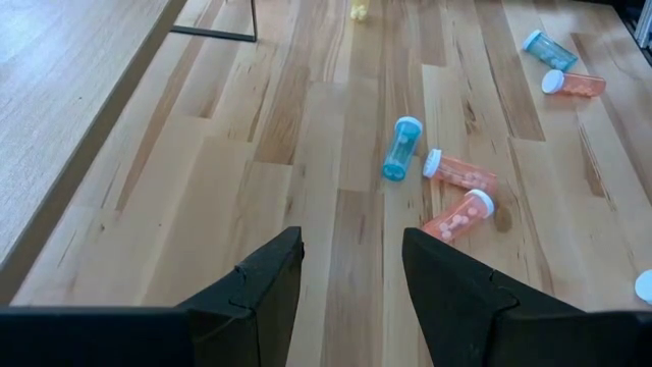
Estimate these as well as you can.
If the pink-red bottle at column 576, row 85 slid into the blue bottle at column 409, row 127, which way would the blue bottle at column 409, row 127 get knocked from the camera's view, right or left? Left
Is the pixel column number of the pink-red bottle at column 576, row 85 lower than that of the image's centre column? No
On which side of the blue bottle at column 409, row 127, left or right as the camera sees it, should a brace go so it doesn't tip when the gripper pulls it sideways? Left
